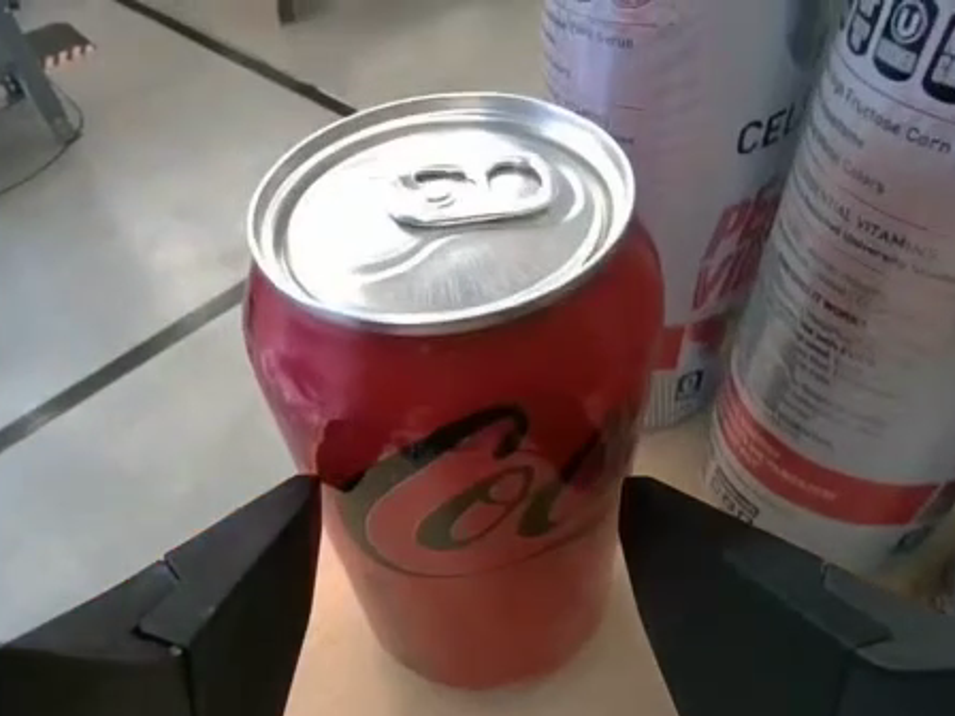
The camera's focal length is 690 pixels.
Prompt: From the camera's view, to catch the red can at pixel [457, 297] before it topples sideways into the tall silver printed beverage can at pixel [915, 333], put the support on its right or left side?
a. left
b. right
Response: b

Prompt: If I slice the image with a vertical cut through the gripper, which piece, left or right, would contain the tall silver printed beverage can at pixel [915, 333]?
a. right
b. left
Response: a

